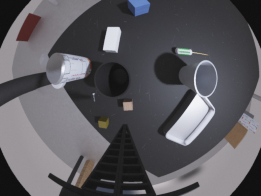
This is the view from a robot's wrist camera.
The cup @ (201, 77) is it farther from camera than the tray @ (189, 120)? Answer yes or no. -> No
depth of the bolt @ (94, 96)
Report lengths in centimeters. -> 25.3 cm
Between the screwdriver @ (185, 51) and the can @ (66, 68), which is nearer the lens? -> The can
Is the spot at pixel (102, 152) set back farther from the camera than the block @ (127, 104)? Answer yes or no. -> Yes
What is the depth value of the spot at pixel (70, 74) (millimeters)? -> 142 mm
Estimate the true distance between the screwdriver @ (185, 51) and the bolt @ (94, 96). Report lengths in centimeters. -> 30.5 cm
